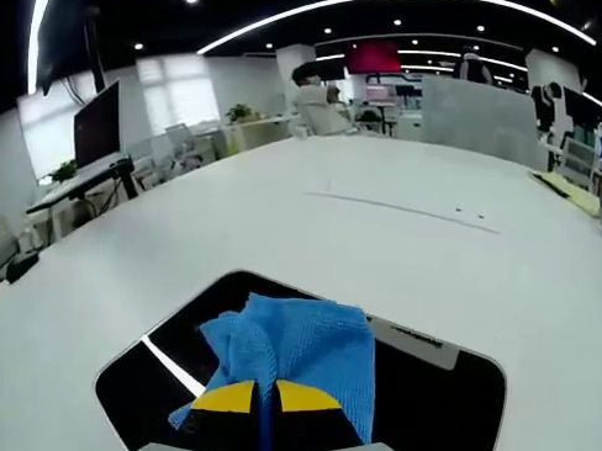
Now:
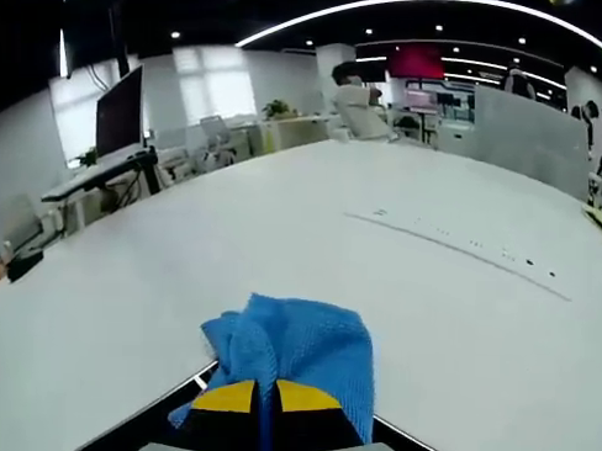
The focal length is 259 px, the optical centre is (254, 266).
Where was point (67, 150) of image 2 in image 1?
[37, 168]
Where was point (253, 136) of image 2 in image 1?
[218, 141]
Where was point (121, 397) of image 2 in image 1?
[141, 331]
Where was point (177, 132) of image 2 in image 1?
[142, 143]
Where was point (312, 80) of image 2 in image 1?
[273, 82]
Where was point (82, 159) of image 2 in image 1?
[54, 176]
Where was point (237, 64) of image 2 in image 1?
[199, 72]
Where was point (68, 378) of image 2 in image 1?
[90, 333]
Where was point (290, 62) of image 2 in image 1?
[250, 65]
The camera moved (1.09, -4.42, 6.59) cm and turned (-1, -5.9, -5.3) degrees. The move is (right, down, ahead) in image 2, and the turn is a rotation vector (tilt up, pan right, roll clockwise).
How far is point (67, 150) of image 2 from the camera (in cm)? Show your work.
In image 1: (37, 168)
Lens distortion: too large to triangulate
Depth: about 287.3 cm
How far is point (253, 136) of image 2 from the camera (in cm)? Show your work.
In image 1: (218, 141)
Lens distortion: too large to triangulate
Depth: about 359.0 cm
